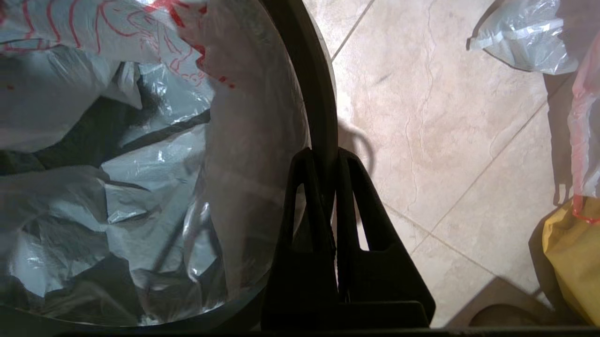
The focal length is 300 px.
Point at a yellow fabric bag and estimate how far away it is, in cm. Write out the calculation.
Location: (569, 237)
Opposite edges: (571, 201), (571, 305)
Span in pixels = 305 − 201 = 104 px
Physical span ≈ 18.0 cm
Distance = focal length × physical span / span in pixels = 300 × 18.0 / 104 = 51.9 cm
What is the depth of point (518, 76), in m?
0.440
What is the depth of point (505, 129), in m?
0.467
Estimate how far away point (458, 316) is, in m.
0.594
